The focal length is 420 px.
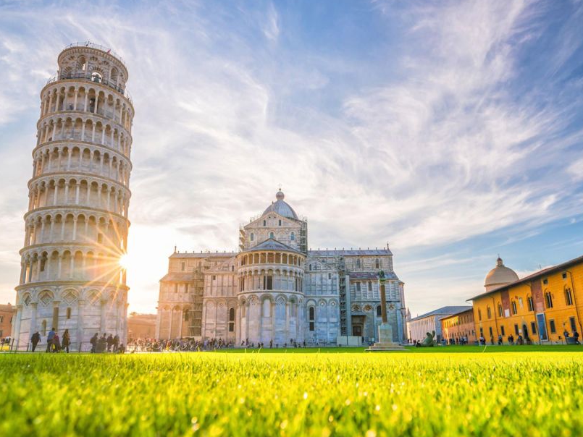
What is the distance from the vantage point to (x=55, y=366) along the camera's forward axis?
5462mm

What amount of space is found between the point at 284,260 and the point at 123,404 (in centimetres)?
4962

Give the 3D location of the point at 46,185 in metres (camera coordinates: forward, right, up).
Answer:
(35.80, -20.82, 2.78)

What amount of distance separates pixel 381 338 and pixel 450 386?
31115 mm

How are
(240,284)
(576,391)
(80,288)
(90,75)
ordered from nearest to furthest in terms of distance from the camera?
(576,391) → (80,288) → (90,75) → (240,284)

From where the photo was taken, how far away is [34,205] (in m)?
36.7

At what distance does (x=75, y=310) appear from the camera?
109ft

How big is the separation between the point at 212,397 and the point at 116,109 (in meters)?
42.3

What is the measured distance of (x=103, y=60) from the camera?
40923 mm

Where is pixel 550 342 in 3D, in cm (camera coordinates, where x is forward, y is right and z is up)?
(3796, 2369, -1136)

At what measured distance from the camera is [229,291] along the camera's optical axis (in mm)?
59172

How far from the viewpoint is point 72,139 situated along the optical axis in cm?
3637

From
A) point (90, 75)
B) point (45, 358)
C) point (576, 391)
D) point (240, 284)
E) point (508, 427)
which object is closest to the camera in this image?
point (508, 427)

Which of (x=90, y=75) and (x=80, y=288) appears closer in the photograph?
(x=80, y=288)

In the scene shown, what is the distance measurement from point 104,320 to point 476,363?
33.1 meters

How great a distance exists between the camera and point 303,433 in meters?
1.78

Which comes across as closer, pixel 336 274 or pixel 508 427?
pixel 508 427

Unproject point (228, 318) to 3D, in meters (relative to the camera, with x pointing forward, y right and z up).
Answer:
(58.16, -8.76, -13.98)

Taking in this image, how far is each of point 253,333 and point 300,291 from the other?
7.68 meters

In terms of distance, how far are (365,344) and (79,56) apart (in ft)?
160

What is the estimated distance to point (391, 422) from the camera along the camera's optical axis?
200cm

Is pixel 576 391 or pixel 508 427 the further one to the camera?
pixel 576 391

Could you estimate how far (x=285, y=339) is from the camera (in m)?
48.9
